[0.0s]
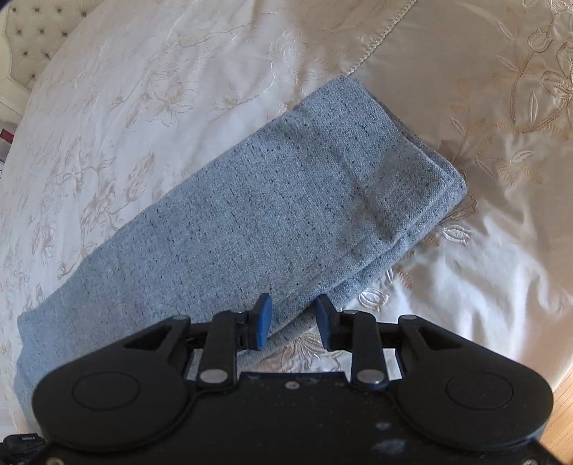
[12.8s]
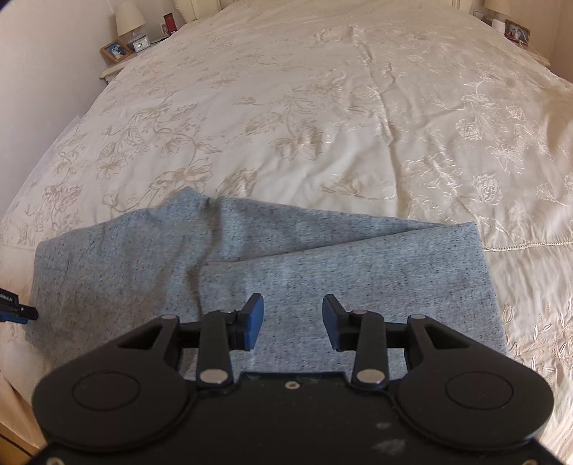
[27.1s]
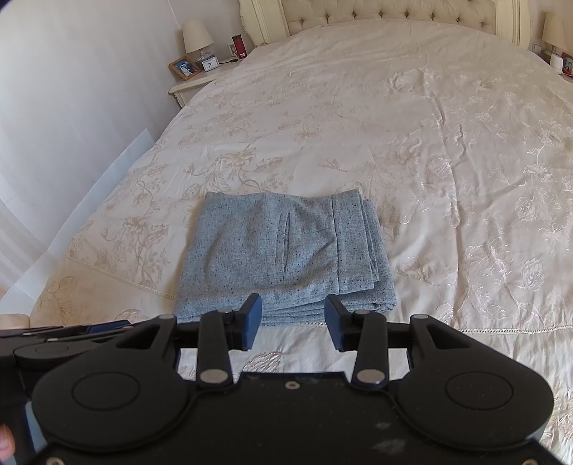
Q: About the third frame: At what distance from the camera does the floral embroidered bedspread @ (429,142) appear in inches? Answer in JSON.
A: {"answer_in": 19.3}
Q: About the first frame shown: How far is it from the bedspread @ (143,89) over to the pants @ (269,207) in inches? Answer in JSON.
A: {"answer_in": 12.4}
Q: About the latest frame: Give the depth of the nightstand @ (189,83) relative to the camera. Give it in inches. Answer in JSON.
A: {"answer_in": 64.2}
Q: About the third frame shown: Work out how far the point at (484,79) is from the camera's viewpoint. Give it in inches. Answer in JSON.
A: {"answer_in": 25.3}
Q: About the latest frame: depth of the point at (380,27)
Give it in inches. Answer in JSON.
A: {"answer_in": 41.4}
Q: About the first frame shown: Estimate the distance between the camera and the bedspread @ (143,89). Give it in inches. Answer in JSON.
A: {"answer_in": 12.1}
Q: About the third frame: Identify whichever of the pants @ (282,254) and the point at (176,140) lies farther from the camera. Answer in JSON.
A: {"answer": "point at (176,140)"}
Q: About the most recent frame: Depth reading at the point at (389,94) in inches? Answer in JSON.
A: {"answer_in": 25.9}
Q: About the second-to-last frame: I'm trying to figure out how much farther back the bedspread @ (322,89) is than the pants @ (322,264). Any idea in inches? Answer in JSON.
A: {"answer_in": 7.3}
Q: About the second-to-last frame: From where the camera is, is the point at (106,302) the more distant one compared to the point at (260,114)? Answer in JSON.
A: {"answer": false}
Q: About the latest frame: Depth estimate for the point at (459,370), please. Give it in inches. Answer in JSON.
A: {"answer_in": 2.1}
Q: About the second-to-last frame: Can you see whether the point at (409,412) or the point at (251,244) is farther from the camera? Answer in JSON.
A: {"answer": "point at (251,244)"}
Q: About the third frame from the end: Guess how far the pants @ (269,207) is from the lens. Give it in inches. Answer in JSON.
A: {"answer_in": 7.6}
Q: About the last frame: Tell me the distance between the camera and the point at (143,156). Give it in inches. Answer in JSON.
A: {"answer_in": 30.5}
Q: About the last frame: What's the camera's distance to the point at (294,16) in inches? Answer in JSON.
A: {"answer_in": 54.0}
